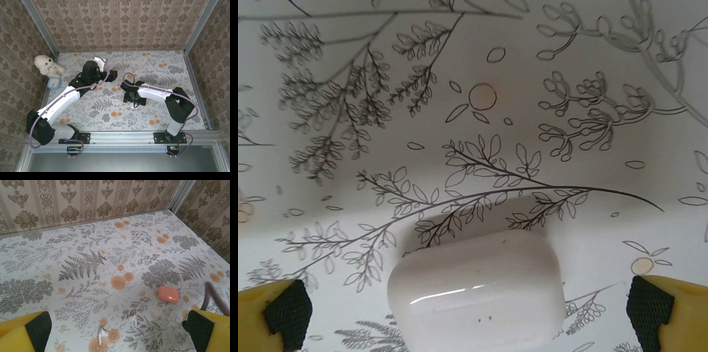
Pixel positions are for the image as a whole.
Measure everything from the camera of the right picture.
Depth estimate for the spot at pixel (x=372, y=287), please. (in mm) 127 mm
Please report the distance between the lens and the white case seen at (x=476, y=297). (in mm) 109 mm
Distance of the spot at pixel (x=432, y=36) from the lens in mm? 101 mm
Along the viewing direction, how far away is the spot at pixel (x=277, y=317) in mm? 79 mm
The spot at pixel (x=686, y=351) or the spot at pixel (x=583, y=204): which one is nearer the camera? the spot at pixel (x=686, y=351)
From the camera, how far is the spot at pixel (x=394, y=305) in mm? 115 mm
